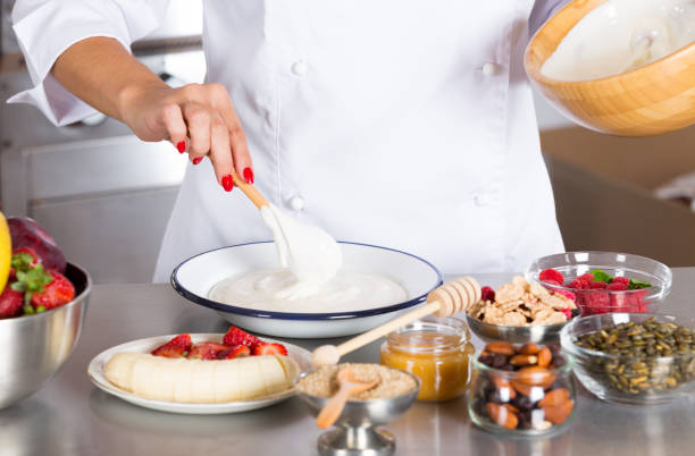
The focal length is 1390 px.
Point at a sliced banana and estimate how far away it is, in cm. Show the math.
Pixel: (200, 377)
Opposite edges: (105, 374), (293, 379)
Apparent size = sqrt((293 - 105)**2 + (379 - 374)**2) = 188 px
Actual size ~ 15.4 cm
Depth = focal length * actual size / apparent size = 1390 * 15.4 / 188 = 113.9 cm
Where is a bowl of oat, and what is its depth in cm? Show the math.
Pixel: (521, 312)
Opposite edges: (466, 317), (577, 309)
Apparent size = sqrt((577 - 466)**2 + (317 - 309)**2) = 111 px
Actual size ~ 9.6 cm
Depth = focal length * actual size / apparent size = 1390 * 9.6 / 111 = 120.2 cm
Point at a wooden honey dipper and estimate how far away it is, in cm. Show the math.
Pixel: (434, 305)
Opposite edges: (311, 362), (479, 285)
Apparent size = sqrt((479 - 311)**2 + (362 - 285)**2) = 185 px
Actual size ~ 15.7 cm
Depth = focal length * actual size / apparent size = 1390 * 15.7 / 185 = 118.0 cm
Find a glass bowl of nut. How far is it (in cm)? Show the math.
Pixel: (633, 356)
Opposite edges: (562, 346), (694, 365)
Apparent size = sqrt((694 - 562)**2 + (365 - 346)**2) = 133 px
Actual size ~ 10.9 cm
Depth = focal length * actual size / apparent size = 1390 * 10.9 / 133 = 113.9 cm
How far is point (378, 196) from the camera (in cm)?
154.6
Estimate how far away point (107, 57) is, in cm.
144.5
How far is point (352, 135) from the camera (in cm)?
154.2
